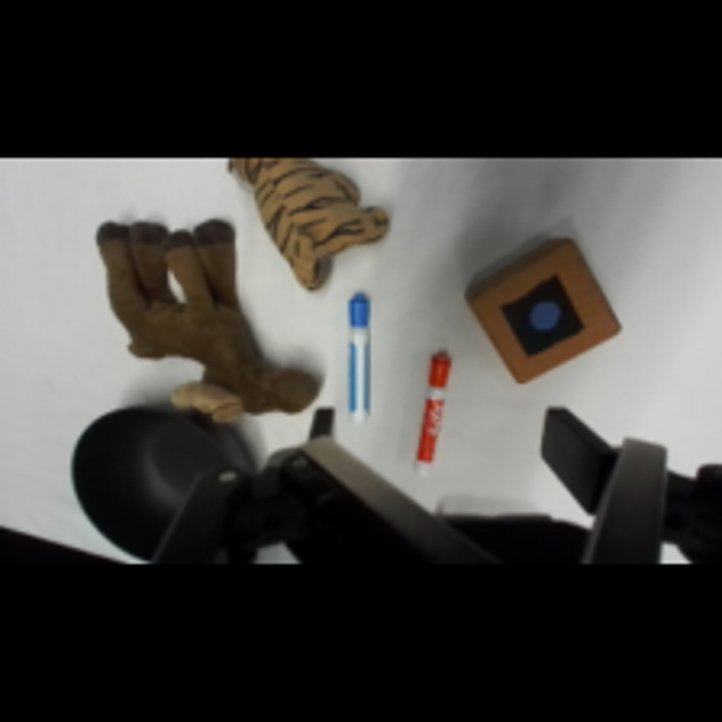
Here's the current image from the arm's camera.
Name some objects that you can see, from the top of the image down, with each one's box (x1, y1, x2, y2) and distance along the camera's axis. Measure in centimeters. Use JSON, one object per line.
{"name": "brown plush animal", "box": [229, 158, 390, 290], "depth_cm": 27.7}
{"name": "brown plush animal", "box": [97, 222, 319, 422], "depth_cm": 33.4}
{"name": "orange wooden block", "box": [467, 242, 622, 384], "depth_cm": 30.7}
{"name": "blue marker", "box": [348, 293, 371, 422], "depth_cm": 36.3}
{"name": "red marker", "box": [416, 351, 451, 477], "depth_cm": 35.4}
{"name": "black bowl", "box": [74, 409, 229, 561], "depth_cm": 42.6}

